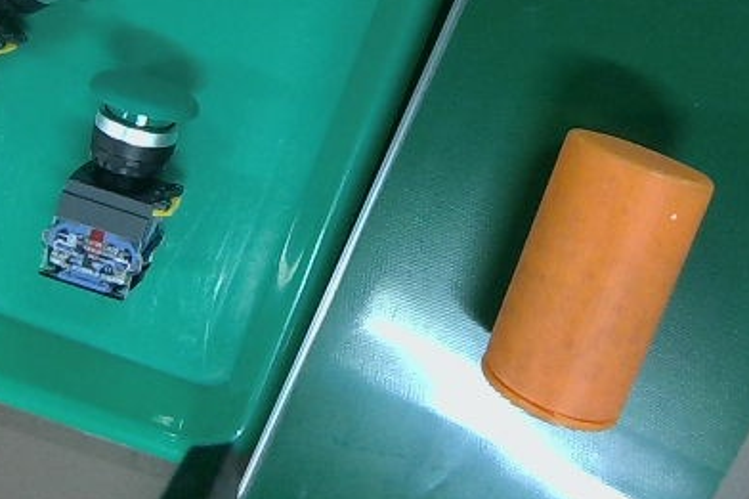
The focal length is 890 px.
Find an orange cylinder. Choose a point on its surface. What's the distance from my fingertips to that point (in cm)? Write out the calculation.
Where the fingertips would meet: pixel (501, 460), depth ≈ 16.0 cm
Orange cylinder: pixel (620, 215), depth ≈ 25.3 cm
Ahead = object depth - fingertip depth = 25.3 - 16.0 = 9.3 cm
Right of the fingertips ≈ 4.1 cm
Down from the fingertips ≈ -3.6 cm
Distance = √(ahead² + right² + down²) = √(9.3² + 4.1² + (-3.6)²) = 10.8 cm
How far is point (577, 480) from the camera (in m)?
0.302
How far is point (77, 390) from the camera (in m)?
0.345
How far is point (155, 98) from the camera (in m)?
0.317
